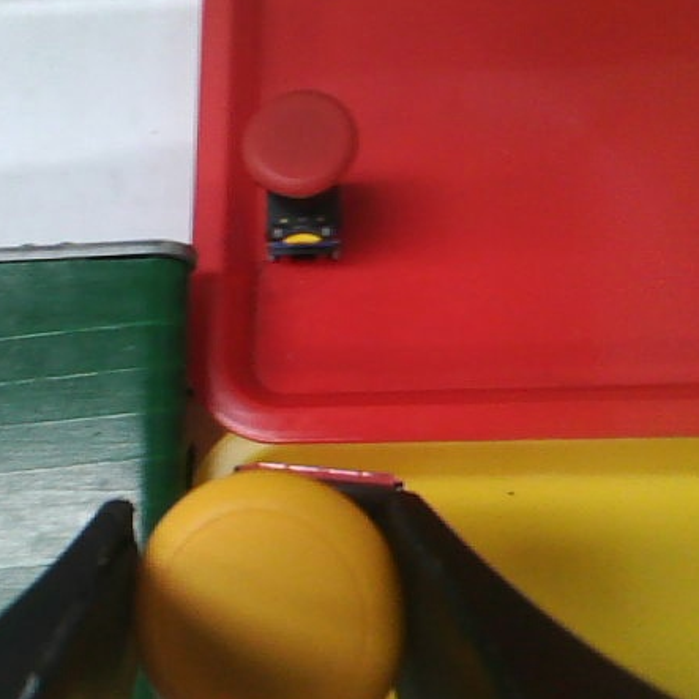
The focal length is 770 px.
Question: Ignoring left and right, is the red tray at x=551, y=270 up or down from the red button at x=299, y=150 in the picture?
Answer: Down.

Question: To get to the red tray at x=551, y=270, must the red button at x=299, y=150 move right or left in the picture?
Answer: Right.

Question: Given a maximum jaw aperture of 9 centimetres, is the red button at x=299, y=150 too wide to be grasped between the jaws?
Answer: No.

